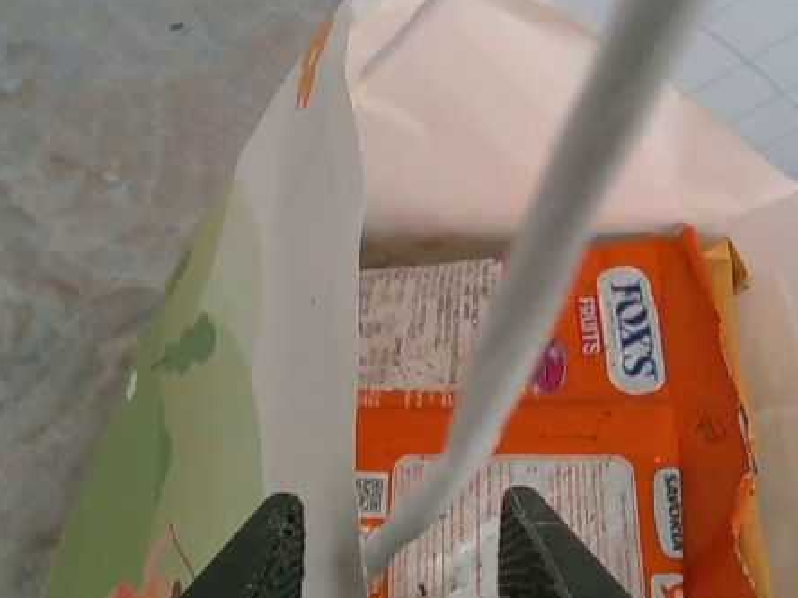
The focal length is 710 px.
**Am I supposed to move up or down in my camera frame to point at the white loop handle at (624, 87)? Format: JSON**
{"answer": "up"}

**from the fingertips, is the bag at (421, 162) under 300 mm away
Format: JSON**
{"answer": true}

**Estimate the distance from the camera to the white loop handle at (624, 87). Report lengths in millimeters. Format: JSON**
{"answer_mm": 171}

**Tell me if the white loop handle at (624, 87) is further right than the fingers. Format: JSON**
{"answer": true}

